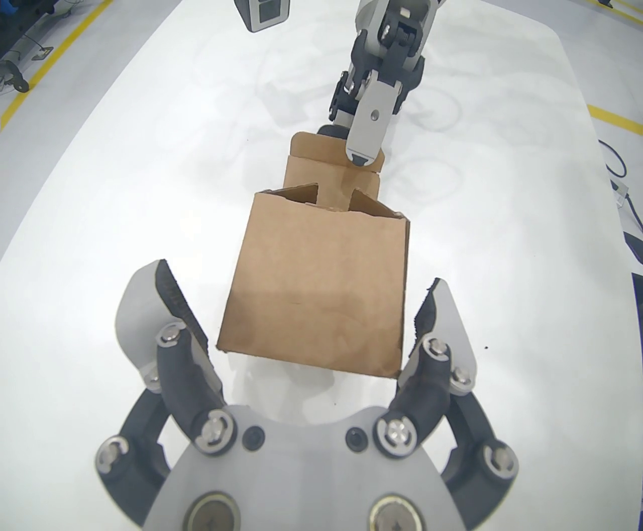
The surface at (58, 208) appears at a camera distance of twenty-one centimetres.
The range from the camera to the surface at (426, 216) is twenty-two centimetres.
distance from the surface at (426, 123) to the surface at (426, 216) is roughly twelve centimetres
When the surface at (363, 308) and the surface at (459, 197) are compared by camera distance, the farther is the surface at (459, 197).
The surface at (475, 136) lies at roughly twenty-six centimetres from the camera.
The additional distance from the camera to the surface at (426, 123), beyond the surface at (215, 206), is four centimetres.
